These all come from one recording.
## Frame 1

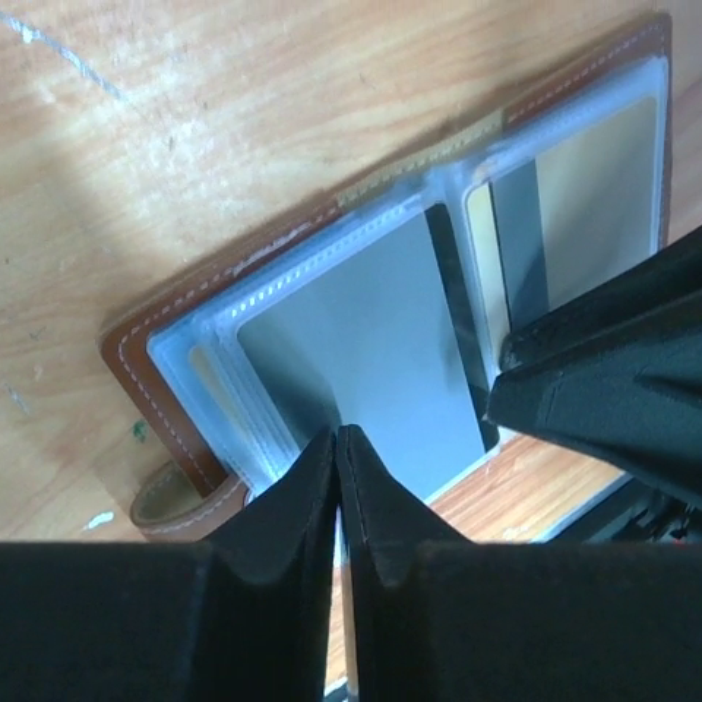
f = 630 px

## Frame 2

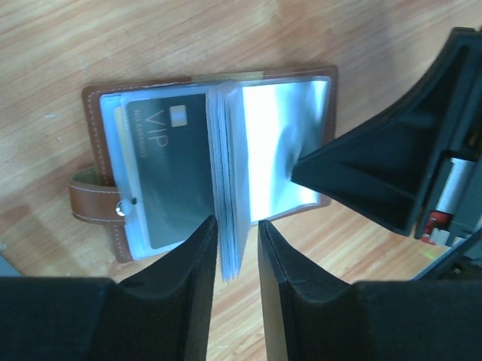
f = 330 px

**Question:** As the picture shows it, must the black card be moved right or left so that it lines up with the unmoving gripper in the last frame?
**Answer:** right

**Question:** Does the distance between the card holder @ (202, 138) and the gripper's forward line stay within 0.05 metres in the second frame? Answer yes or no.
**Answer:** Yes.

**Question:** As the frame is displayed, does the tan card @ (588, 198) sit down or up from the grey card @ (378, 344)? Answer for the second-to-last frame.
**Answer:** up

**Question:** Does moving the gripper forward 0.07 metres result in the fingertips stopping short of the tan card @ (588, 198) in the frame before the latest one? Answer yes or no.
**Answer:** No.

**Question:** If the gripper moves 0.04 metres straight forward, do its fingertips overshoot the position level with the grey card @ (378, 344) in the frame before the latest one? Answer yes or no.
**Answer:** Yes.

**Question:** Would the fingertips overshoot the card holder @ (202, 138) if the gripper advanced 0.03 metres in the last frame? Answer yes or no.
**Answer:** No.

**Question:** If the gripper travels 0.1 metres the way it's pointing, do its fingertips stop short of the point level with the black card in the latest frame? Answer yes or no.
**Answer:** No.

